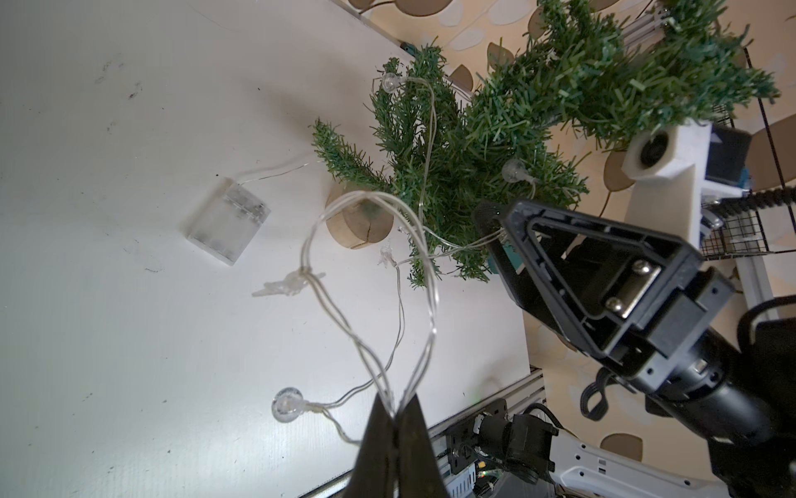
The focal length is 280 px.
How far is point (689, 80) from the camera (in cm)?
15.9
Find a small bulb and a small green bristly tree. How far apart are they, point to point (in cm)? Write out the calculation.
Small bulb: at (288, 405), depth ≈ 33.5 cm
Small green bristly tree: at (573, 81), depth ≈ 17.0 cm
Offset in the image plane ≈ 36.3 cm
Depth offset = 33.5 − 17.0 = 16.5 cm
Straight-line distance = √(offset in the image plane² + depth offset²) = √(36.3² + 16.5²) = 39.9 cm
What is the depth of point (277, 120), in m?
0.388
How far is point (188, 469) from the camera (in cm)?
27.2
